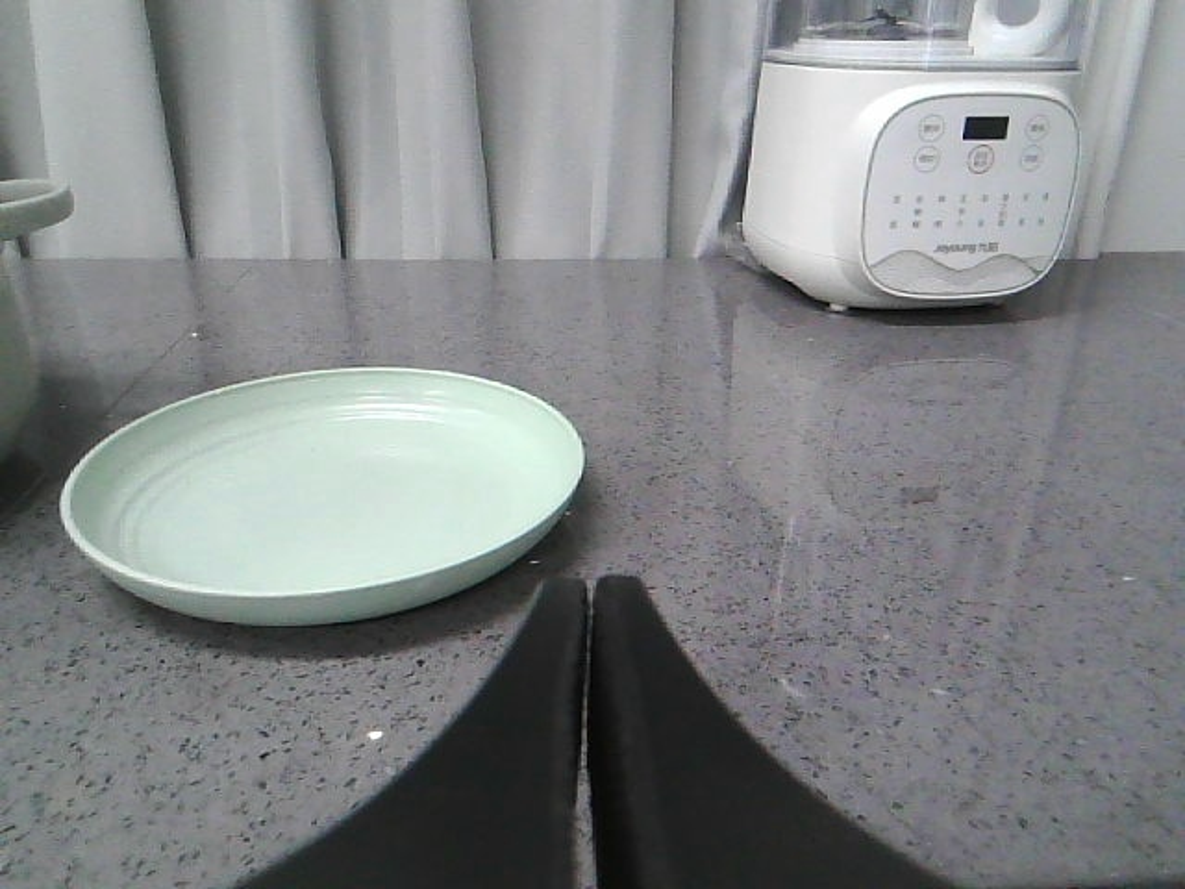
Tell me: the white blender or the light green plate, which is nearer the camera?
The light green plate.

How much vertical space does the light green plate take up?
Roughly 30 millimetres.

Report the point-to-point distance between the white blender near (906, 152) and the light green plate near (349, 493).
Roughly 413 millimetres.

